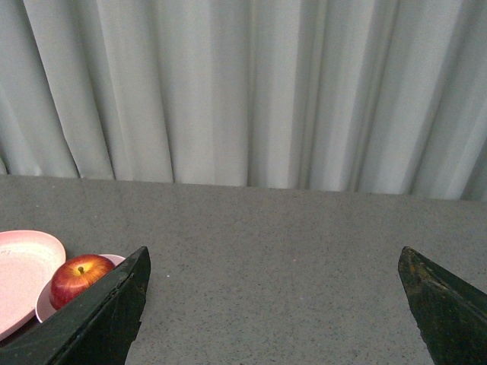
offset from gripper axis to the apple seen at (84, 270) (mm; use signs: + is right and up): (-202, -201)
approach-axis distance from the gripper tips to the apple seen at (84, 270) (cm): 18.8
